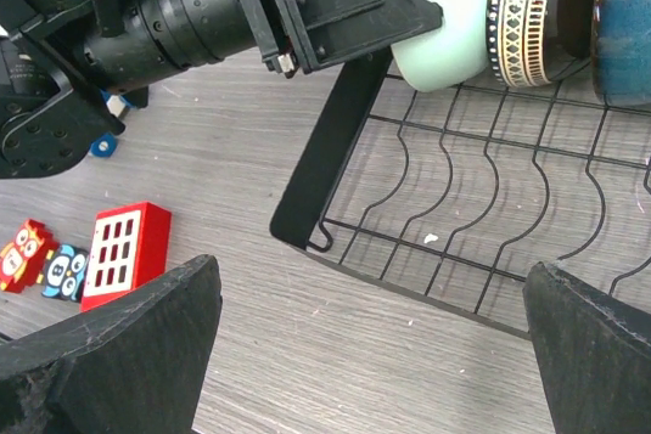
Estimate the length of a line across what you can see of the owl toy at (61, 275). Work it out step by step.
Physical size ~ 5.1 cm
Opposite edges: (58, 296), (67, 245)
Apparent size = sqrt((67 - 58)**2 + (296 - 245)**2) = 52 px
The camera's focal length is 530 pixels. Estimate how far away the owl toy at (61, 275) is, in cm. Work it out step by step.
Depth = focal length * physical size / apparent size = 530 * 5.1 / 52 = 52.0 cm
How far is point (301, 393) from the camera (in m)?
0.392
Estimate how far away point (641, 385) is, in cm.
8.4
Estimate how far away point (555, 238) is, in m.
0.351
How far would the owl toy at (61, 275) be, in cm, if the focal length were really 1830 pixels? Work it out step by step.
Depth = focal length * physical size / apparent size = 1830 * 5.1 / 52 = 179.5 cm
